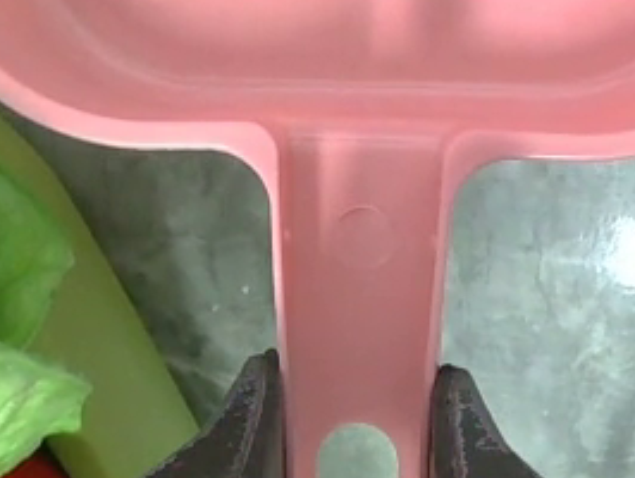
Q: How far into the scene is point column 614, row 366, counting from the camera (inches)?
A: The camera is 9.6 inches from point column 614, row 366.
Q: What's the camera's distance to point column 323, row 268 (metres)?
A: It's about 0.136 metres away.
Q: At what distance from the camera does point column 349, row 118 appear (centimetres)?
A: Looks like 13.5 centimetres.
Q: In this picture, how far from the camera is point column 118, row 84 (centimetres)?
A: The camera is 15.8 centimetres from point column 118, row 84.
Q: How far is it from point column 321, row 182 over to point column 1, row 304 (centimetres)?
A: About 5.4 centimetres, straight-line.
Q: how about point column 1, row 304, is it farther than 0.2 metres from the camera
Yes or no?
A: No.
